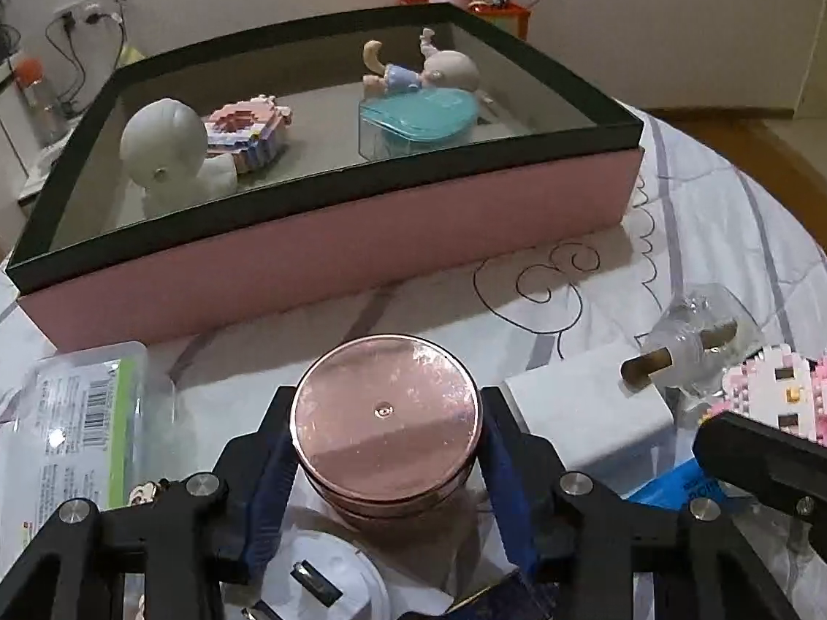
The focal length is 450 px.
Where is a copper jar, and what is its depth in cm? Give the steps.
Location: (385, 423)
Edge pixels: (290, 427), (481, 427)
Span in the image = 481 - 290 = 191 px
True span ≈ 4.2 cm
Depth = focal length · true span / span in the image = 450 · 4.2 / 191 = 9.9 cm
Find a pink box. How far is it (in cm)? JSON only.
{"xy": [337, 233], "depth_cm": 16.2}
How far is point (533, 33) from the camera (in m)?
1.297
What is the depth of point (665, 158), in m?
0.242
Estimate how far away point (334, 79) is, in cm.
32.7
